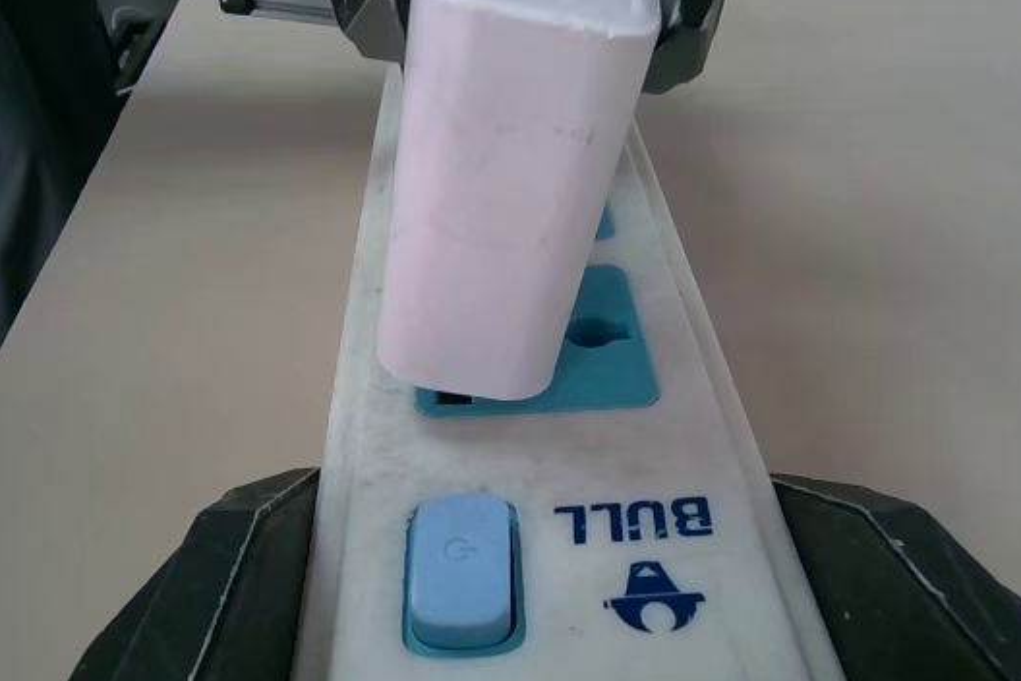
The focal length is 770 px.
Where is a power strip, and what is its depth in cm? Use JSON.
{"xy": [724, 635], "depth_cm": 7.8}
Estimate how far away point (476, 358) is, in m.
0.089
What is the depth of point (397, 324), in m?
0.088
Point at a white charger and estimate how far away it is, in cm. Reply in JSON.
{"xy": [511, 175], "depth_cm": 7.7}
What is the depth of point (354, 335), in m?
0.111
